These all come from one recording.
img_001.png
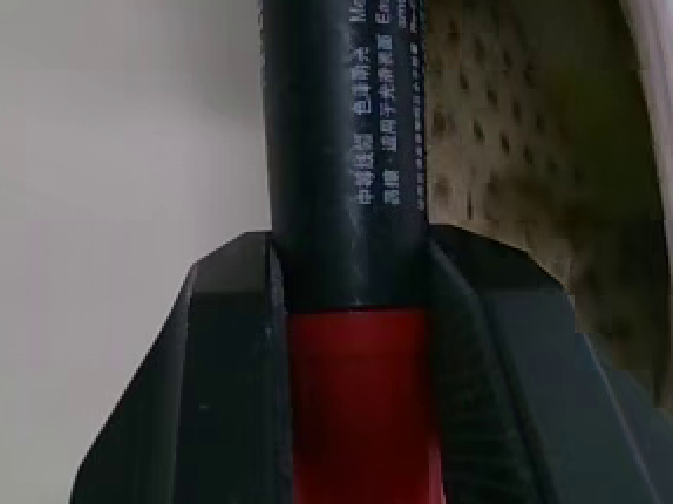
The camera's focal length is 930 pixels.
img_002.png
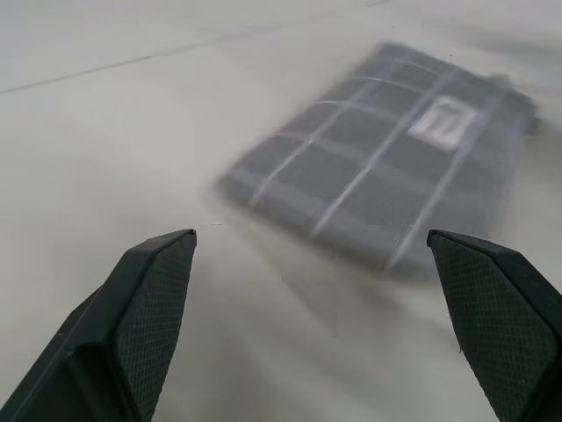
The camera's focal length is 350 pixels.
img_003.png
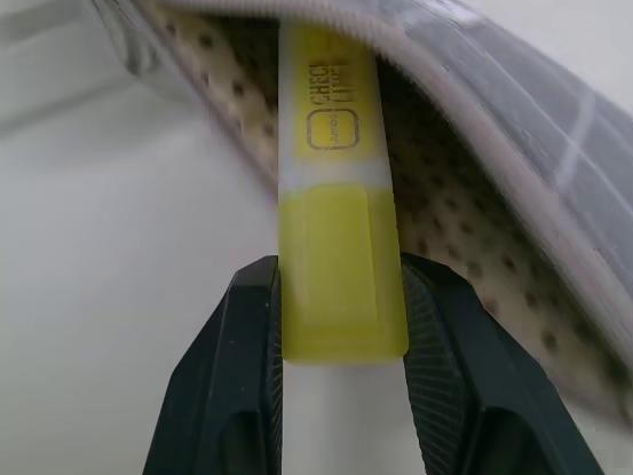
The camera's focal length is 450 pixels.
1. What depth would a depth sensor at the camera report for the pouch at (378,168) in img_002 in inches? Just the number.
7.0
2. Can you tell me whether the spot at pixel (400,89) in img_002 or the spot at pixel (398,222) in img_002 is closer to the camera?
spot at pixel (398,222) in img_002
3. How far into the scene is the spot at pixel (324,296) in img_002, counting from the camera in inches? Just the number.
5.0
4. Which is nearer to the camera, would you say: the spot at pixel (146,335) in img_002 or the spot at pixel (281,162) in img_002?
spot at pixel (146,335) in img_002
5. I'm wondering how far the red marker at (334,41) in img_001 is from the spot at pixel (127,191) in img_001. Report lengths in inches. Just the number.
2.5
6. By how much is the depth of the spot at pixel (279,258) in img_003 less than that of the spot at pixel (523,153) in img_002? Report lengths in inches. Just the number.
4.4
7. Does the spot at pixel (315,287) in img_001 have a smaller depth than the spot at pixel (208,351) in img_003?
No.
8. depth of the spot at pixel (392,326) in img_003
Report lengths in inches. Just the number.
3.3
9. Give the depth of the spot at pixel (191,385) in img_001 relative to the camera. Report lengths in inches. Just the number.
2.7
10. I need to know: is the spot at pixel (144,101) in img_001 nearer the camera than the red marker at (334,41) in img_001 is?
No.
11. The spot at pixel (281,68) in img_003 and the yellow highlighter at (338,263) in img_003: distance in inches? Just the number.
1.8
